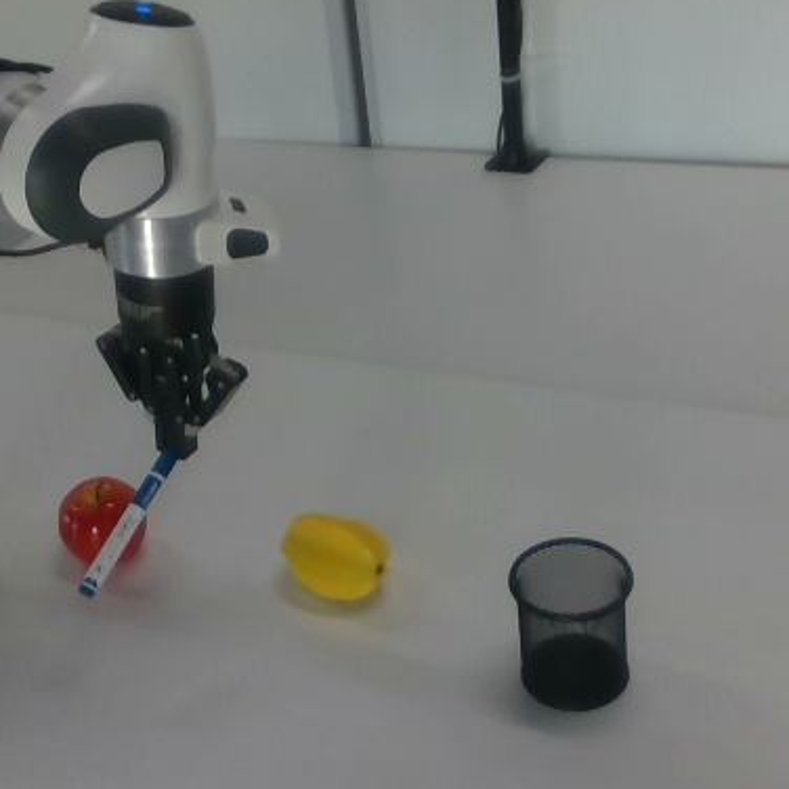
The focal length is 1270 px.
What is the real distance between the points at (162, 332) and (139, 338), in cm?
5.3
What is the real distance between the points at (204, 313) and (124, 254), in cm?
8.1
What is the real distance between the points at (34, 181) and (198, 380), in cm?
26.5
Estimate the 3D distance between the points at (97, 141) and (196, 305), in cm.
18.4
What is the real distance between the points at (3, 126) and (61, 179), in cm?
5.3
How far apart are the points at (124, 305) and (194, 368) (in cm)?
7.4
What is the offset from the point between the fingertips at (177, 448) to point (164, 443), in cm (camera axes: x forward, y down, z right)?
-0.5, -0.4, -1.0
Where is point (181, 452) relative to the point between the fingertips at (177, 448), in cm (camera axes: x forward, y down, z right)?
-1.7, 0.3, 0.6
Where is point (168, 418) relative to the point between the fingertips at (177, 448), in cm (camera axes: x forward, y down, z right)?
-1.1, -2.4, -0.6
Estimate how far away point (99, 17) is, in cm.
83.7
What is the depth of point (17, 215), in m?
0.822
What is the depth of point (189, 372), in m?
0.991
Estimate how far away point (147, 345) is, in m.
0.995
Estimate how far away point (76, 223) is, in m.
0.820
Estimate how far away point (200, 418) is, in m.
1.009
